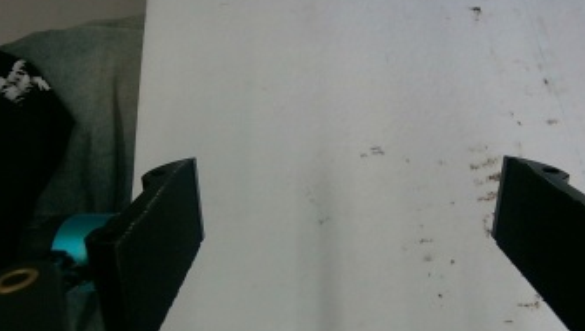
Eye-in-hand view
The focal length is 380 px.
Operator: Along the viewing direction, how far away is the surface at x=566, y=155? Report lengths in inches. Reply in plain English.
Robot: The camera is separated from the surface at x=566, y=155 by 9.8 inches.
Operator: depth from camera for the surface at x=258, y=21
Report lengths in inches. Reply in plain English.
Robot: The estimated depth of the surface at x=258, y=21 from the camera is 11.5 inches.
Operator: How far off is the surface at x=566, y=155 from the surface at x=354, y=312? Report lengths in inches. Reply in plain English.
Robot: The distance of the surface at x=354, y=312 from the surface at x=566, y=155 is about 7.0 inches.
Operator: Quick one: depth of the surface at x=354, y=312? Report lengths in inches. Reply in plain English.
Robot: The surface at x=354, y=312 is at a depth of 8.8 inches.
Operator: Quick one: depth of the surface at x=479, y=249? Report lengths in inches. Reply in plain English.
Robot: The z-distance from the camera to the surface at x=479, y=249 is 9.1 inches.
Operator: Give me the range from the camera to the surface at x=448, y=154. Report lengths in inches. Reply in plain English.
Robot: The estimated depth of the surface at x=448, y=154 from the camera is 9.9 inches.
